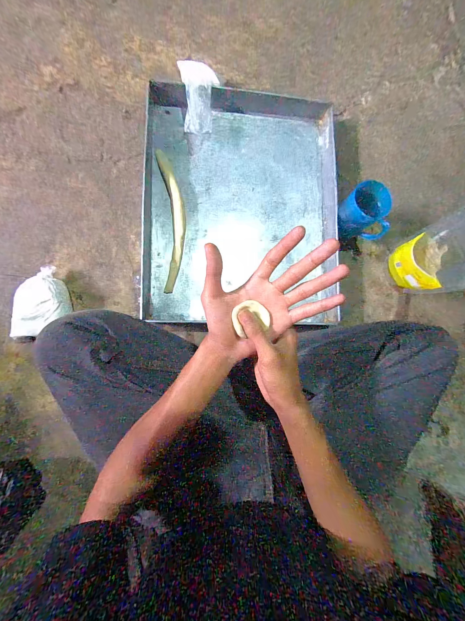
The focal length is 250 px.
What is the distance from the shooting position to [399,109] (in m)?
0.629

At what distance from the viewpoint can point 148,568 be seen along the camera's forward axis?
0.298 meters

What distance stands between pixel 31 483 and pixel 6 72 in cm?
79.8

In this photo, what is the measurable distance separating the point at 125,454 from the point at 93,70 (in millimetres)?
749

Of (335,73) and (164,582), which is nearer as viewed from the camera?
(164,582)

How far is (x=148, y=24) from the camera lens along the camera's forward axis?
56.3cm

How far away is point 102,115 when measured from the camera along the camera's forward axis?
0.535 meters

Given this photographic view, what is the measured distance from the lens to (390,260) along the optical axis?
0.584 m

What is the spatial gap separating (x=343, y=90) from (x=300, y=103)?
0.433ft

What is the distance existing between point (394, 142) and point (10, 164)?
34.90 inches

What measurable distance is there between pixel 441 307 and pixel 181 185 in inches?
25.32

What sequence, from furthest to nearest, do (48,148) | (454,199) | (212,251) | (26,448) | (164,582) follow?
1. (454,199)
2. (48,148)
3. (26,448)
4. (164,582)
5. (212,251)

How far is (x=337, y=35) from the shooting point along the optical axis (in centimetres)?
62.7

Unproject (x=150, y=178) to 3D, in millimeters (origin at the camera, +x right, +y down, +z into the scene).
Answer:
(-176, -283, 534)

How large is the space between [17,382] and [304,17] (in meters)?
1.059

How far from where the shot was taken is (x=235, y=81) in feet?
1.911

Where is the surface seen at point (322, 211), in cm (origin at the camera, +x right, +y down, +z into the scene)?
(21.2, -23.4, 58.6)

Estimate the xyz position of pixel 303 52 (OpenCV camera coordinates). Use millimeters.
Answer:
(176, -637, 615)

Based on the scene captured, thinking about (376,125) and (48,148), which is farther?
(376,125)

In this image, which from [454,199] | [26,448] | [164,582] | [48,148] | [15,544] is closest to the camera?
[164,582]

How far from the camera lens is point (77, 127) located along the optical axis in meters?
0.529

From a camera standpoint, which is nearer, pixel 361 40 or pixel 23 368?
pixel 23 368

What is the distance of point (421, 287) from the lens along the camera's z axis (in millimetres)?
537
